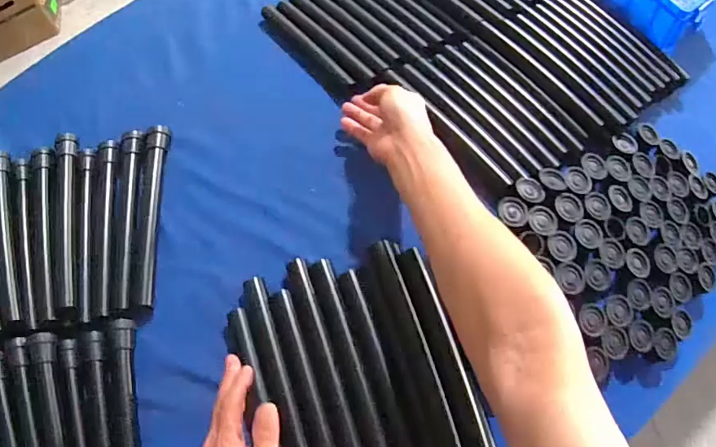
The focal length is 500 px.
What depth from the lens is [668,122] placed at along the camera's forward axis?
62.4 centimetres

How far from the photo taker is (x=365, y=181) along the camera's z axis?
0.58m

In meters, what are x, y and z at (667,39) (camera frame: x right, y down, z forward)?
(0.507, -0.295, 0.640)

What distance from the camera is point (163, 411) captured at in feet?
1.49

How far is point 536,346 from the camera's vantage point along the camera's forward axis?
12.82 inches

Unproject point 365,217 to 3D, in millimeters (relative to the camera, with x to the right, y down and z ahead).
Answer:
(8, -7, 560)

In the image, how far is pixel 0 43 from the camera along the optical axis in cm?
161.9

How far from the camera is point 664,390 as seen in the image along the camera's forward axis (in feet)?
1.49

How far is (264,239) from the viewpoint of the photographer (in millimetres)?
550

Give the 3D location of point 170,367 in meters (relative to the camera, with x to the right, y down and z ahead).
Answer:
(-0.192, 0.150, 0.476)

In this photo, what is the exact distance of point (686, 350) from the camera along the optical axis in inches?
18.45

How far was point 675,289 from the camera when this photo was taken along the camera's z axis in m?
0.49
